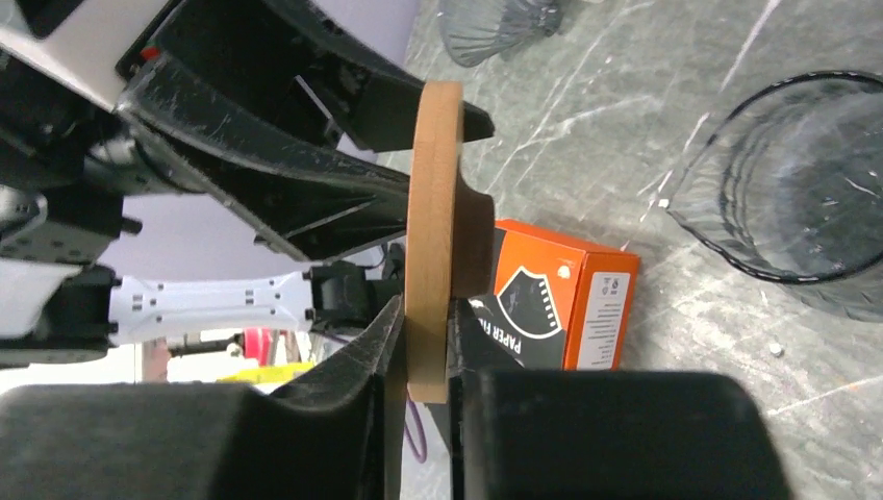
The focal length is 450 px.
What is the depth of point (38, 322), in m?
0.400
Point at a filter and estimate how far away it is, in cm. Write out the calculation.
Position in the image: (485, 25)
Endpoints: (442, 33), (553, 33)
Span in pixels = 553 − 442 = 111 px
Real span ≈ 10.3 cm
Distance from the camera = focal length × real span ÷ span in pixels = 450 × 10.3 ÷ 111 = 41.8 cm
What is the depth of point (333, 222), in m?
0.199
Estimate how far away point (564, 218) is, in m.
0.391
